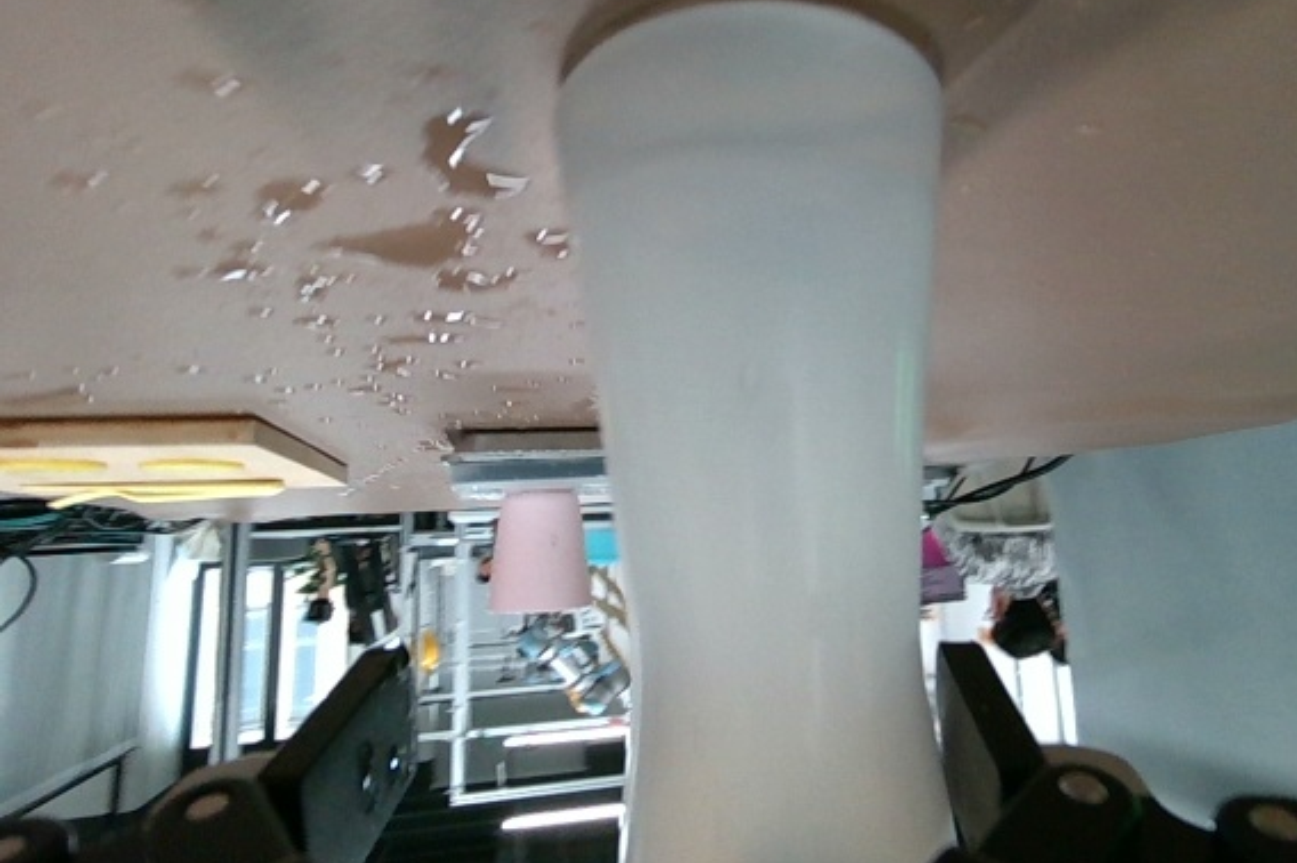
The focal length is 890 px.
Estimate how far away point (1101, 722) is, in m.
1.964
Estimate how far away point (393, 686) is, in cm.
14.0
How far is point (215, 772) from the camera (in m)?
0.108
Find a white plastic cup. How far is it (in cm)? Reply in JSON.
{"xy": [747, 144], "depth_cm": 13.9}
